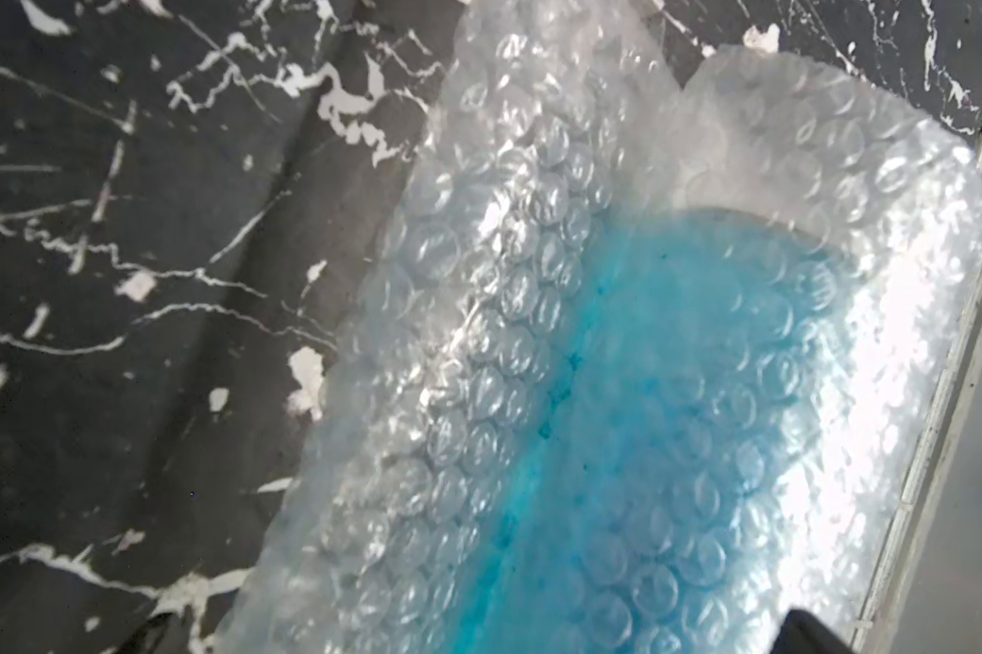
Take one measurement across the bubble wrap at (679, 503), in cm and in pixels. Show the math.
Physical size ≈ 12.7 cm
Endpoints: (335, 366), (869, 579)
Size in the image = √((869 - 335)² + (579 - 366)²) = 575 px
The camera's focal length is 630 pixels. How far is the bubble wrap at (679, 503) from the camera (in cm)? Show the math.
Distance from the camera = focal length · physical size / size in the image = 630 · 12.7 / 575 = 13.9 cm
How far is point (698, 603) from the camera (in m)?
0.130
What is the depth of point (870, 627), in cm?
34.5
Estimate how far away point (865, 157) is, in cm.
13.5
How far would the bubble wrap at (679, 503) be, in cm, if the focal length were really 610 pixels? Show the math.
Distance from the camera = focal length · physical size / size in the image = 610 · 12.7 / 575 = 13.5 cm
